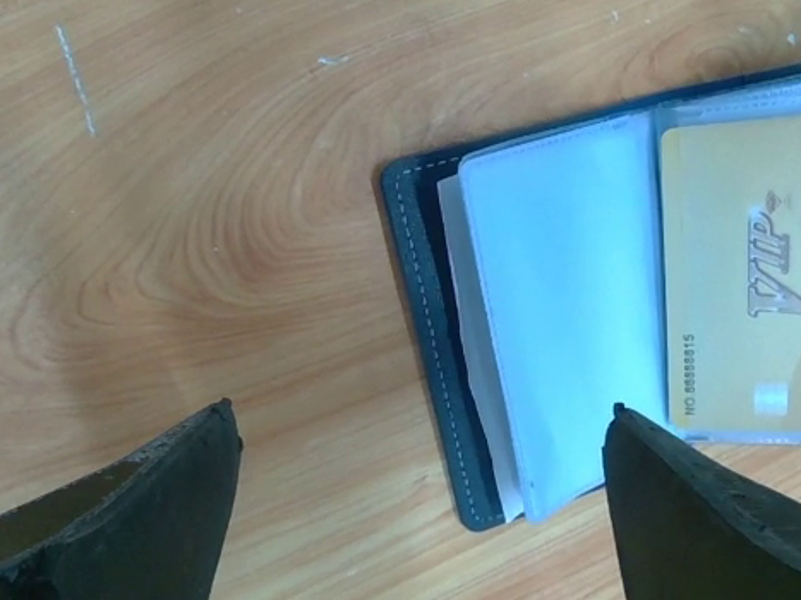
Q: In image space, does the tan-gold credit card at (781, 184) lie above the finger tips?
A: yes
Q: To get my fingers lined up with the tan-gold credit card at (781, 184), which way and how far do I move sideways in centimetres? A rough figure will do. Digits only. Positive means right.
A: 9
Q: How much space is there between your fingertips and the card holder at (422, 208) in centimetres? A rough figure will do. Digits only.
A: 6
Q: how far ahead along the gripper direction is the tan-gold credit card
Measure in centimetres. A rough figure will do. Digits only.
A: 7
